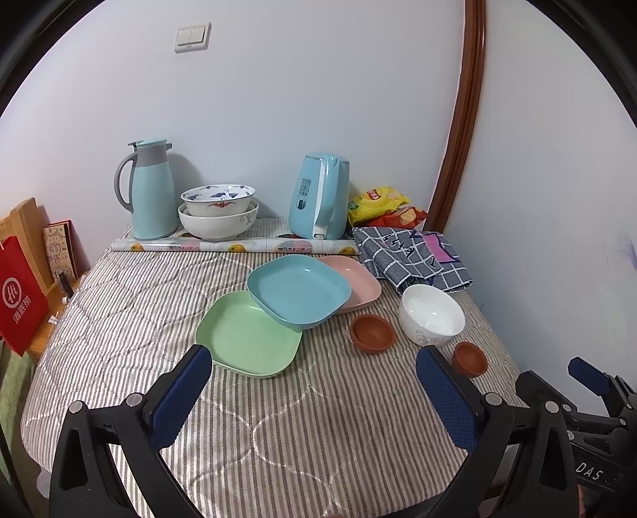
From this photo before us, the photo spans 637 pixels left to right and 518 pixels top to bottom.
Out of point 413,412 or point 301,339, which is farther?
point 301,339

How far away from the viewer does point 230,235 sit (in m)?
0.51

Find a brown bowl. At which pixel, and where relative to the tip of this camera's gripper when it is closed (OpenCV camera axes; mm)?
(372,333), offset (92, 56, 248)

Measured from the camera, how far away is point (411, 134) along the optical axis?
613 mm

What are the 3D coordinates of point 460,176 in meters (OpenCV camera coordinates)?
(0.476, -0.326, 0.649)

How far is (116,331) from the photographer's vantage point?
296mm

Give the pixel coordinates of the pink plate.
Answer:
[356,279]

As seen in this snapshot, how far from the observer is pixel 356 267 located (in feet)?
1.63

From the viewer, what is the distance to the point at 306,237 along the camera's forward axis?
580mm

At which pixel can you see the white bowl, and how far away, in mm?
[431, 315], 410 mm

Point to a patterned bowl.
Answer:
(218, 198)

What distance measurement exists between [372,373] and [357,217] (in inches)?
16.44

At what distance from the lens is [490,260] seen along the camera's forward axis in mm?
568

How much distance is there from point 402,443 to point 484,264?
57.6 centimetres

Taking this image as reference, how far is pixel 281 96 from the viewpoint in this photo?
49.9 cm

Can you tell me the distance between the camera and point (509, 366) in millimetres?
350

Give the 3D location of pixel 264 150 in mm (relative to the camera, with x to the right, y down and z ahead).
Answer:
(-134, -334, 578)

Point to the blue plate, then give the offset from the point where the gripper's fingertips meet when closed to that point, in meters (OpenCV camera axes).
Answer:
(299,291), offset (-0.024, -0.011, 0.262)

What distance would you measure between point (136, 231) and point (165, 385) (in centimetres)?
58.7

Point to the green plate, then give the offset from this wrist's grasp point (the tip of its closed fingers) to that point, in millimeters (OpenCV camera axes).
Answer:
(249,339), offset (-95, 57, 211)

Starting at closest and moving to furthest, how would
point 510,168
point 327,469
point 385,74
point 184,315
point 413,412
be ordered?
point 327,469
point 413,412
point 184,315
point 510,168
point 385,74

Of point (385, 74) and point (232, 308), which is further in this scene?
point (385, 74)

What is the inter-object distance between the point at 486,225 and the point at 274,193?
625mm
